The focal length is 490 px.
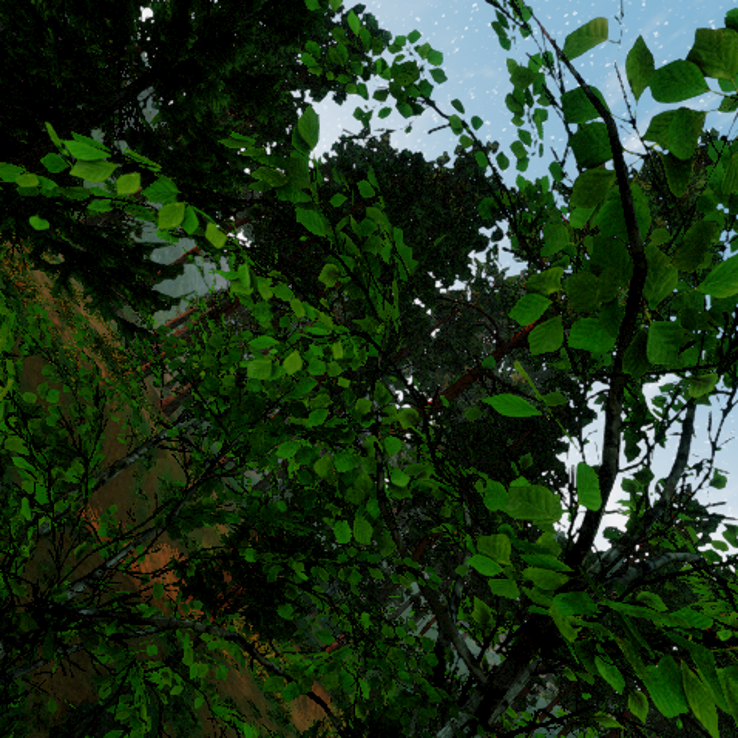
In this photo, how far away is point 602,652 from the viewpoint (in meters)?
3.74

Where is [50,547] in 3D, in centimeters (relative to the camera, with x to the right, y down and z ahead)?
(-993, 552, 1501)

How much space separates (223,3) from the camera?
9843 millimetres

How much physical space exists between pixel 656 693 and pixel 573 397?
1626 inches

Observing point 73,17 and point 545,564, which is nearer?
point 545,564

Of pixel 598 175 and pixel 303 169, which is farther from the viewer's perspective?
pixel 303 169

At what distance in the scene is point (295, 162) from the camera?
4.23 m

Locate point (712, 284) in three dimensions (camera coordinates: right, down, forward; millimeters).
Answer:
(1908, -472, 2825)

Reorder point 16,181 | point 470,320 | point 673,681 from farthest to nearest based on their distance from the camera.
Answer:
point 470,320, point 16,181, point 673,681

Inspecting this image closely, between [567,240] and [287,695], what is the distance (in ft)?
13.6

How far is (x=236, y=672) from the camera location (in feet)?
69.7

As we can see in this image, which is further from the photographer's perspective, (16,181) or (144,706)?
(16,181)

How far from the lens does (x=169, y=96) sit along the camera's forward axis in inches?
359

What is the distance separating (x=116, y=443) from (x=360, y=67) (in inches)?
865

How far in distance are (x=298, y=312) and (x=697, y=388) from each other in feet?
8.15

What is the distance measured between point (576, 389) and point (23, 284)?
40.7 m

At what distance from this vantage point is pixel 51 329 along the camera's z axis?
20151 mm

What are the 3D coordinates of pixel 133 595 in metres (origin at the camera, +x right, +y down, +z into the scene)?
(-2.53, 2.41, 5.20)

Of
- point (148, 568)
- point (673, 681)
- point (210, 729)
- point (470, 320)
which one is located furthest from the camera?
point (470, 320)

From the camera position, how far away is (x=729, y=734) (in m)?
45.0

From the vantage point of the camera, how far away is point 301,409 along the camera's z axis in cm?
493

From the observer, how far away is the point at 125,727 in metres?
10.7

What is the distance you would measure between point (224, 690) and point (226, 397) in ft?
62.0
